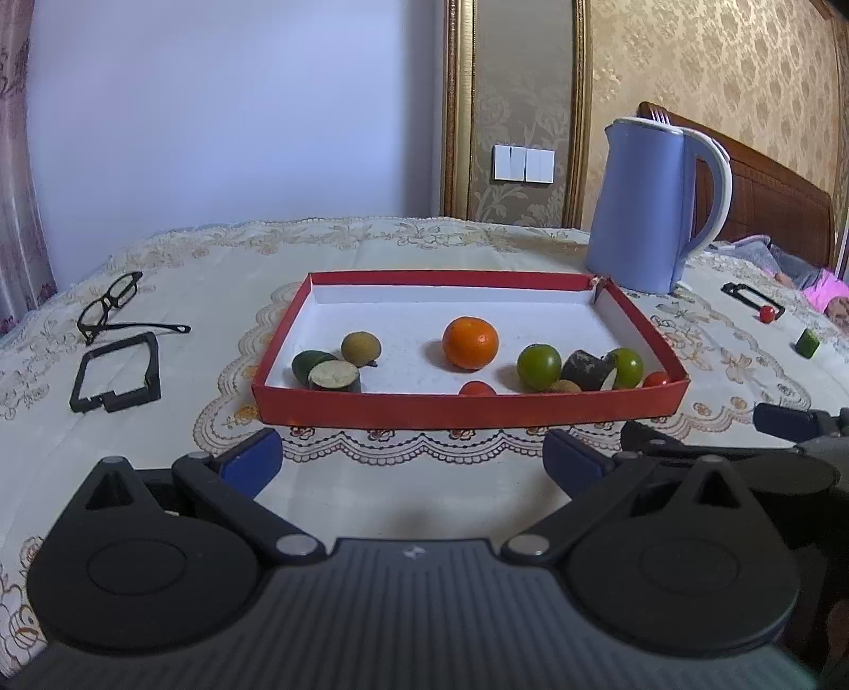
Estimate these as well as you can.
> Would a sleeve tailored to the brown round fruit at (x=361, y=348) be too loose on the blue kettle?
No
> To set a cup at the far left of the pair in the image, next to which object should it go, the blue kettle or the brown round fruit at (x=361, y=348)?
The brown round fruit
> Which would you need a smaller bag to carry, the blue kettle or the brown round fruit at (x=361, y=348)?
The brown round fruit
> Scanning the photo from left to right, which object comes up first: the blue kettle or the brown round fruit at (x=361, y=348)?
The brown round fruit
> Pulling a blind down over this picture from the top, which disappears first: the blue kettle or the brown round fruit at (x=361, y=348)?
The blue kettle
